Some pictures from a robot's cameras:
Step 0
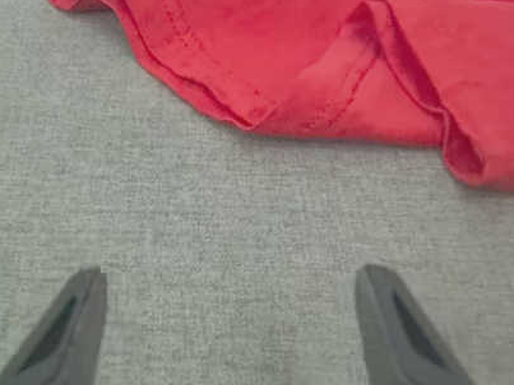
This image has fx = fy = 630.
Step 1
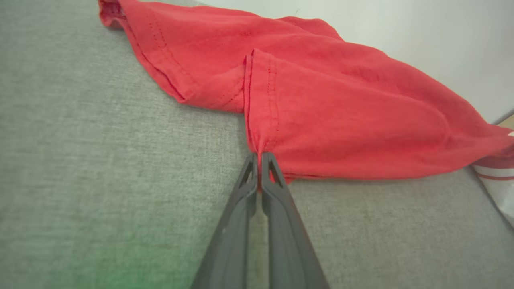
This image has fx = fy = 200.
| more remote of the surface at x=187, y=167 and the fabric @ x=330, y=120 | the fabric @ x=330, y=120 |
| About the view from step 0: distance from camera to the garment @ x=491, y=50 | 23.1 cm |
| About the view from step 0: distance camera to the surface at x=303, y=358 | 14.9 cm |
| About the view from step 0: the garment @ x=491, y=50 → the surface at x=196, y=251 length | 13.6 cm |
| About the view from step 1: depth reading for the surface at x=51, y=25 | 13.1 cm |
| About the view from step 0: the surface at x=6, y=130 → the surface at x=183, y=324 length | 8.9 cm |
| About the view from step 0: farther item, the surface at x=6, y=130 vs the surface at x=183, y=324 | the surface at x=6, y=130 |
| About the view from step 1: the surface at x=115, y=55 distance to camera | 13.1 cm |
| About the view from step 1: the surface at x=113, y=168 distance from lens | 9.0 cm |
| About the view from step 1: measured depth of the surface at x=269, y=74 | 14.7 cm |
